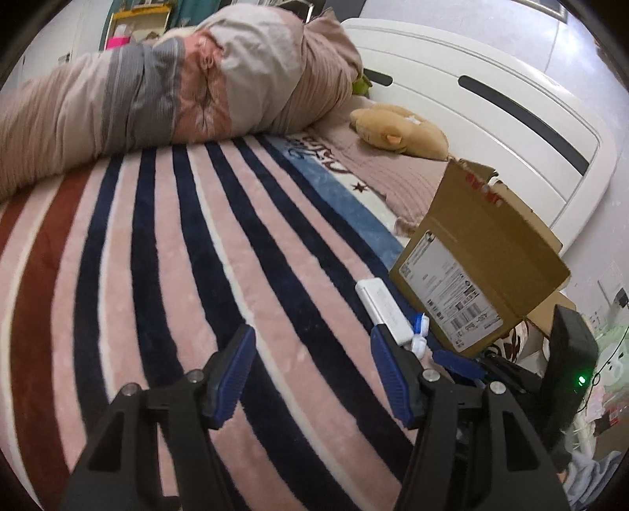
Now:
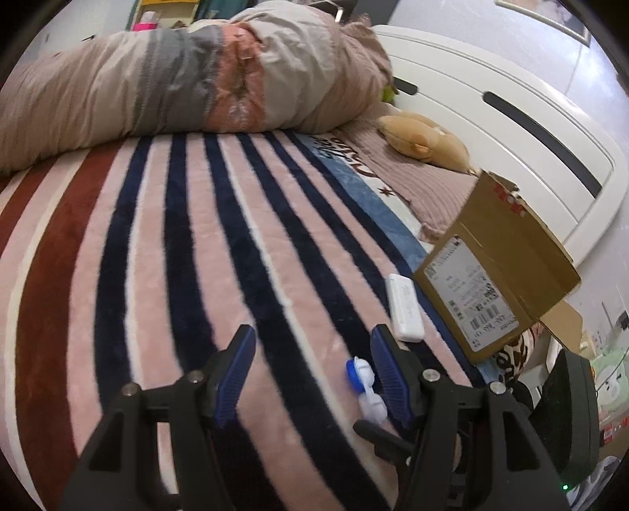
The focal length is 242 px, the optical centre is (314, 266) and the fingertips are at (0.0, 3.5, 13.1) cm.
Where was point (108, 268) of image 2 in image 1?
[82, 294]
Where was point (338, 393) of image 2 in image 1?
[304, 405]
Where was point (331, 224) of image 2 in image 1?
[298, 228]
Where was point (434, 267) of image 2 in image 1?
[408, 266]
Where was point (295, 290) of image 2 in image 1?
[258, 302]
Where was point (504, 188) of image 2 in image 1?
[477, 176]
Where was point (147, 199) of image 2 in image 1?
[117, 221]
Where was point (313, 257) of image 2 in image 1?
[277, 265]
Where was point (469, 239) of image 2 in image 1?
[443, 234]
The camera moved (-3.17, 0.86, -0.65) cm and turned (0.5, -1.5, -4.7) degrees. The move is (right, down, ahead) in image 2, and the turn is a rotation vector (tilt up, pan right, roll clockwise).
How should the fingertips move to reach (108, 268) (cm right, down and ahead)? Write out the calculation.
Match in image 1: (82, 294)
Lens distortion: too large to triangulate
Depth by eye ≈ 16.3 cm
Right of the camera ≈ -19.1 cm
Down from the camera ≈ 0.2 cm
From the fingertips = (right, down, depth) - fingertips = (-19.1, 0.2, 16.3) - (0.0, 3.5, 13.1) = (-19.1, -3.3, 3.2) cm
Between the fingers? no
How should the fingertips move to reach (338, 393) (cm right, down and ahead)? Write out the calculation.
Match in image 1: (304, 405)
Lens distortion: too large to triangulate
Depth by eye ≈ 17.2 cm
Right of the camera ≈ 1.9 cm
Down from the camera ≈ 10.2 cm
From the fingertips = (right, down, depth) - fingertips = (1.9, 10.2, 17.2) - (0.0, 3.5, 13.1) = (1.9, 6.7, 4.1) cm
Between the fingers? no
